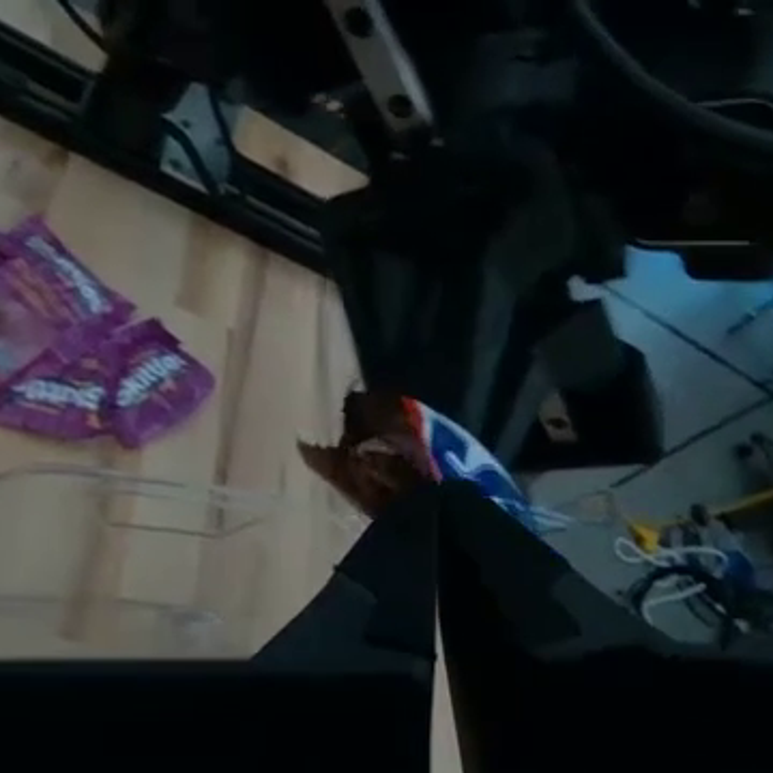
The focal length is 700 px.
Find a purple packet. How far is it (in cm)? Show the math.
Pixel: (164, 383)
Edges: (103, 345), (178, 421)
Span in pixels = √((178 − 103)² + (421 − 345)²) = 107 px
Physical span ≈ 6.2 cm
Depth = focal length × physical span ÷ span in pixels = 700 × 6.2 ÷ 107 = 40.6 cm
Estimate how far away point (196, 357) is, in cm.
45.6
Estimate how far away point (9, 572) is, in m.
0.32
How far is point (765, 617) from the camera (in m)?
2.38
